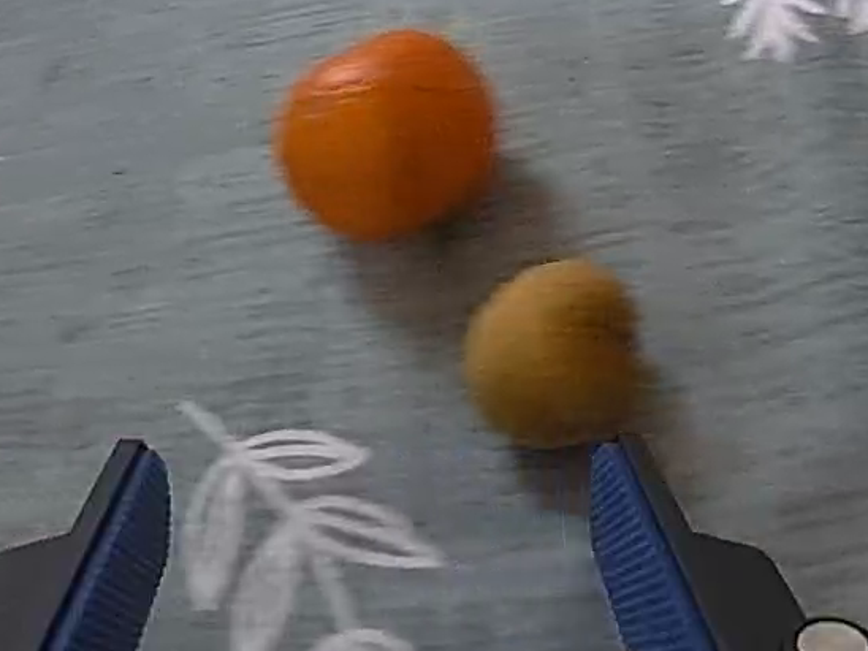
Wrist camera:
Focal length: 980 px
How wide does the hand have to open to take the small brown fruit? In inches, please. No need to be exact.
Answer: 1 in
Could you tell me how far apart the bare counter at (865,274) and the small brown fruit at (552,354) really are? In inches, please. No need to be exact.
Answer: 2 in
